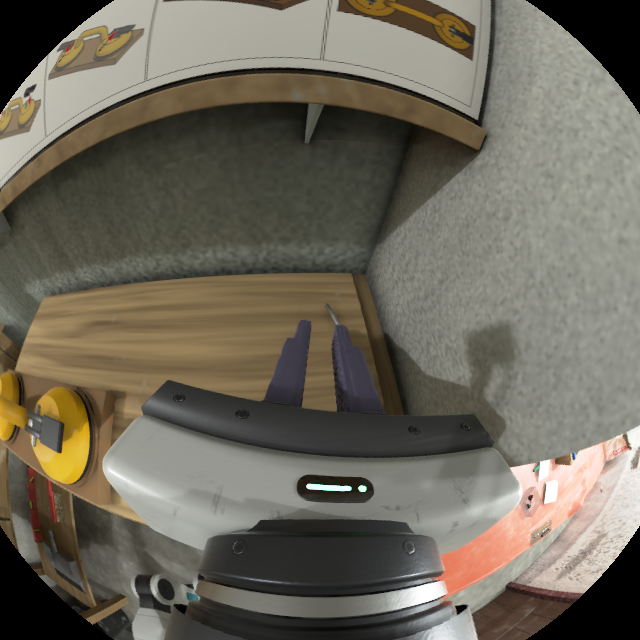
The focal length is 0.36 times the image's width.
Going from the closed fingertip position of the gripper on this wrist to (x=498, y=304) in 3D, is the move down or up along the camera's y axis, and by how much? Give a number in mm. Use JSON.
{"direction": "up", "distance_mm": 24}

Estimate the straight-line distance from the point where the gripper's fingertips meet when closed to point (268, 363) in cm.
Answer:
7.7

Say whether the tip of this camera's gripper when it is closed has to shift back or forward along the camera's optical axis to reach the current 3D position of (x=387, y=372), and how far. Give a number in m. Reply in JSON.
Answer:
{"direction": "forward", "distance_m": 0.060}

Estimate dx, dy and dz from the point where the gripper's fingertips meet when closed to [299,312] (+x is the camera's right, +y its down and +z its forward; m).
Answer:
(-0.027, -0.023, 0.081)

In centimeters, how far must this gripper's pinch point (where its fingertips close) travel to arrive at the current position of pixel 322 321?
7.8

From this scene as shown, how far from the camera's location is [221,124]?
0.503 ft

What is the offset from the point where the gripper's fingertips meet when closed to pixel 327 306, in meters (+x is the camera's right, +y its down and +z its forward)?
(0.008, -0.031, 0.084)

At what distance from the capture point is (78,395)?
14.8 cm

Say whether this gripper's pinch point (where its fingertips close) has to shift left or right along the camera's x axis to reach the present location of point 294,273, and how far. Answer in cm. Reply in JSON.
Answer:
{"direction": "left", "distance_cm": 3.9}

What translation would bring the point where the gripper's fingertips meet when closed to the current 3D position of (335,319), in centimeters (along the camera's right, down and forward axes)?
(1.8, -1.4, 7.4)

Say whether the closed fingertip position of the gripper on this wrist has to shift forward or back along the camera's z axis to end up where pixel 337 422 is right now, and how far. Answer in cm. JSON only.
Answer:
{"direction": "back", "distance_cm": 13.7}

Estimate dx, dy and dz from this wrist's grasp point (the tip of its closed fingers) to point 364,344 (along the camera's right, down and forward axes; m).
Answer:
(0.052, 0.016, 0.065)

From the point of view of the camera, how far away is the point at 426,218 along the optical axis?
0.190m

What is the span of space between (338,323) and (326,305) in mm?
30

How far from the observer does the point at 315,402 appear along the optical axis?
0.227 meters

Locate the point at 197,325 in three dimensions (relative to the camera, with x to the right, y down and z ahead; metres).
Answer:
(-0.154, 0.007, 0.260)

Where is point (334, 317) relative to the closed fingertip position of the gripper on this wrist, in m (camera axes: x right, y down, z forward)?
(0.016, -0.017, 0.075)

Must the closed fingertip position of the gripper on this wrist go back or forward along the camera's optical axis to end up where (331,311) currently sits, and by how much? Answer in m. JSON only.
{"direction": "forward", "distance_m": 0.080}
